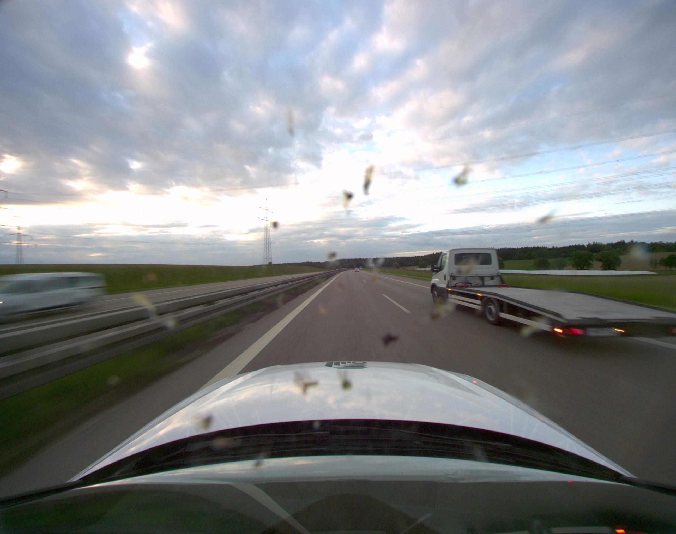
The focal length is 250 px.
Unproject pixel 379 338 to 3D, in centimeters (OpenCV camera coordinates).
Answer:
(77, 152, 535)

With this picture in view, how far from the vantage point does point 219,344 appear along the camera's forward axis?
5.06 meters

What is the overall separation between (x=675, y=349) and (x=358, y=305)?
7592 millimetres

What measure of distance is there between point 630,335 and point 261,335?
6037 millimetres

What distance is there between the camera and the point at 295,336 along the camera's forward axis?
18.5 ft

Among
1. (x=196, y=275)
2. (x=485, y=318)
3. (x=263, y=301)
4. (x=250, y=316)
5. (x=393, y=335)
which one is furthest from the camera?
(x=196, y=275)

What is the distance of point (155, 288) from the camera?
24458 mm

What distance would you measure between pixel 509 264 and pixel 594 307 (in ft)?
12.8

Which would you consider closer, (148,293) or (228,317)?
(228,317)

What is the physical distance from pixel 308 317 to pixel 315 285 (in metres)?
14.1

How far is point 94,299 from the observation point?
12.1 m

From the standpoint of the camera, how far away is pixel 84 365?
9.90 ft

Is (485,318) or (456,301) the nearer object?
(485,318)

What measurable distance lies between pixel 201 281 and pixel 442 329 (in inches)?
1448

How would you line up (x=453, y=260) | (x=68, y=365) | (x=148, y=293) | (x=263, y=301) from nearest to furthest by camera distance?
(x=68, y=365), (x=453, y=260), (x=263, y=301), (x=148, y=293)

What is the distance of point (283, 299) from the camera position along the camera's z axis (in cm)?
1201

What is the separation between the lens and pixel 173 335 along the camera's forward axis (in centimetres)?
508

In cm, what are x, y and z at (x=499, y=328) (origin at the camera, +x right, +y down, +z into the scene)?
(377, 149, 609)

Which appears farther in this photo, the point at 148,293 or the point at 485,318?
the point at 148,293

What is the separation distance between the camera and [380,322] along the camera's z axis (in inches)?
268

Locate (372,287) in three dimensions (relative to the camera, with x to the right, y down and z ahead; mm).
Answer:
(2221, 1627, 18911)

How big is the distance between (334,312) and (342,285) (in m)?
12.5

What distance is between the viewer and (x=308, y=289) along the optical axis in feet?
58.3
